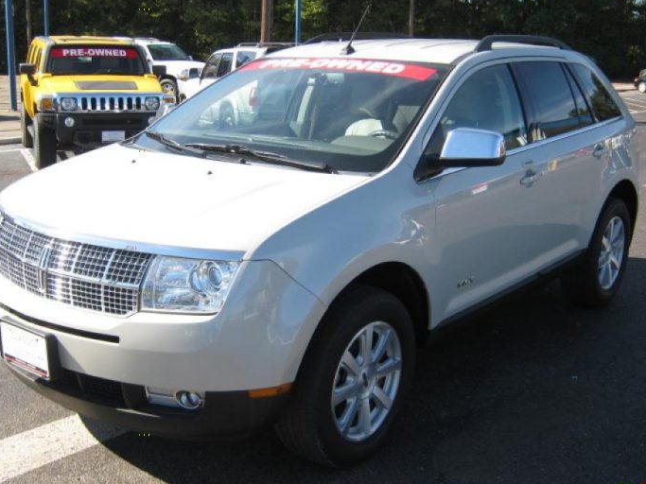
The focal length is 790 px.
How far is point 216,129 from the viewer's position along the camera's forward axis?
4.28 m

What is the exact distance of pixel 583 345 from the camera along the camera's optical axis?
4870 millimetres

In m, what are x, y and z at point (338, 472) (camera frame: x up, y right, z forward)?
(-0.97, 0.06, 3.35)

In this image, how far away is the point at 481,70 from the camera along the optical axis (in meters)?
4.20

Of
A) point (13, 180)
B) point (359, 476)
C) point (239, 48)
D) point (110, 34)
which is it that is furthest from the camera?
point (110, 34)

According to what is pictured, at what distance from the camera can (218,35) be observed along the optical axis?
146ft

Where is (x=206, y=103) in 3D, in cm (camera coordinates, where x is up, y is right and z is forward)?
(80, -67, 457)

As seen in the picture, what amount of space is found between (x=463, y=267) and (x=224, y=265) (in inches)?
57.9

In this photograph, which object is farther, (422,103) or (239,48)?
(239,48)

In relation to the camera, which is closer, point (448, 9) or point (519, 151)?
point (519, 151)

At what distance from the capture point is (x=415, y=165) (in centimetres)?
363

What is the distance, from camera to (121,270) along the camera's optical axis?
9.62ft

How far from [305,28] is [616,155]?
139 ft

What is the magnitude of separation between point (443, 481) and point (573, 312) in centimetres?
257

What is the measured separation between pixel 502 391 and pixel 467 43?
6.47ft

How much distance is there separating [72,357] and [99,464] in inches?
25.6

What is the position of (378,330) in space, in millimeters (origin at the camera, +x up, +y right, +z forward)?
(-381, 241, 3417)

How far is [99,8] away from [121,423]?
44.4 metres

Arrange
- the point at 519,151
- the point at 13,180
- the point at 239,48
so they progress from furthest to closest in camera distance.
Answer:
1. the point at 239,48
2. the point at 13,180
3. the point at 519,151

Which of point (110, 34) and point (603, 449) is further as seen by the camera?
point (110, 34)

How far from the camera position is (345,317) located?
3149 mm

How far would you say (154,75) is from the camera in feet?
42.1

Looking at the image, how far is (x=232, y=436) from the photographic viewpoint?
296cm
